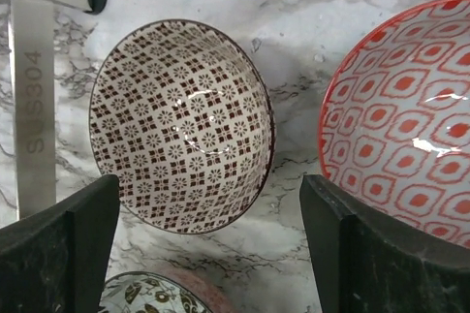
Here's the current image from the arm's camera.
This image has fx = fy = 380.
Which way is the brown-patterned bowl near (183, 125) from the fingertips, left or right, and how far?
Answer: That's 2.1 cm left.
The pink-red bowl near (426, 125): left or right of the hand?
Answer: Right, no doubt.
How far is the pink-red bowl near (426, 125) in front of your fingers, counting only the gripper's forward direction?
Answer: 4.9 cm along the approach axis.
